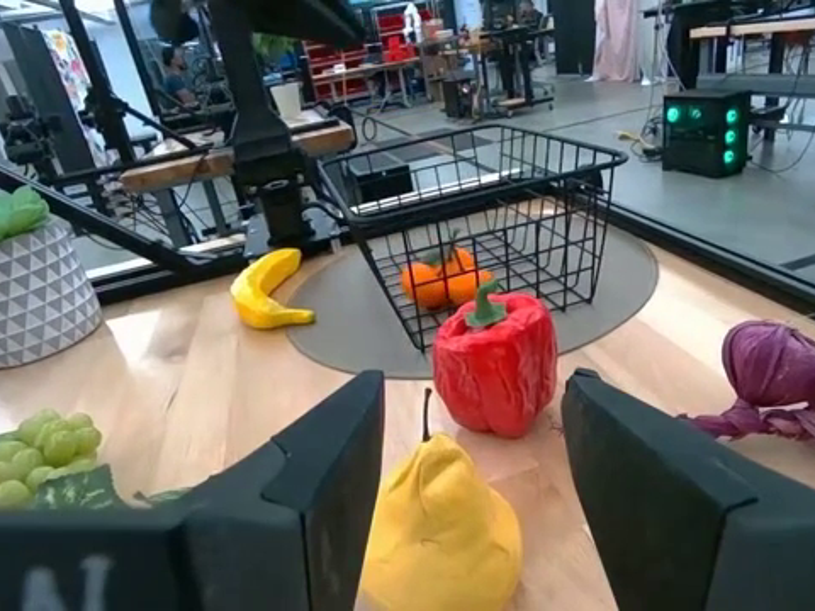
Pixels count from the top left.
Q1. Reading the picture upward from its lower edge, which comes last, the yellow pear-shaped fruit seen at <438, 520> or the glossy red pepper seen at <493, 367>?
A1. The glossy red pepper

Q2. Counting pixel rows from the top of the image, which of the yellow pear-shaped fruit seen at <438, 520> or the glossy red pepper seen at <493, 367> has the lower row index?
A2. The glossy red pepper

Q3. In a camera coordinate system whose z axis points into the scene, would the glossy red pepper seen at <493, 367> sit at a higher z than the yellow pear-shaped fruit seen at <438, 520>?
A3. Yes

